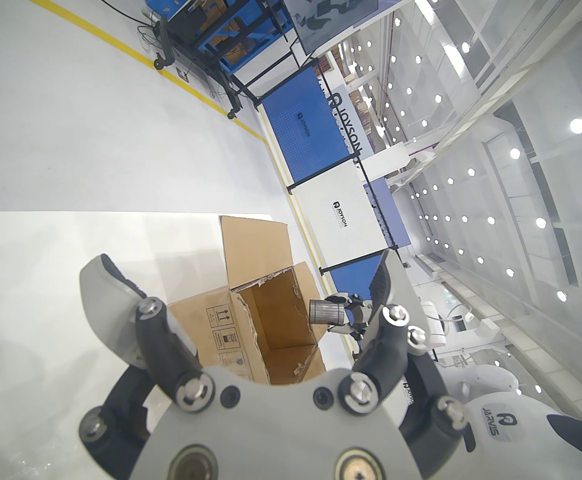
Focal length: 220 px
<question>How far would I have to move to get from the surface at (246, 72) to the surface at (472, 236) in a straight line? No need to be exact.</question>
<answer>About 259 inches.</answer>
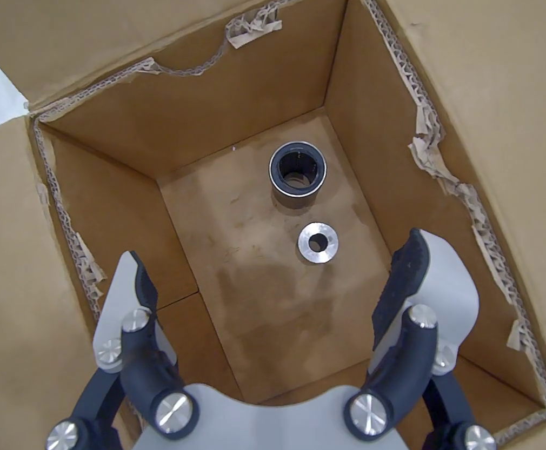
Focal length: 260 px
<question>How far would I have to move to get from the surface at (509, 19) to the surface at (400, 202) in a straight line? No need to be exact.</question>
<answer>About 5 inches.</answer>
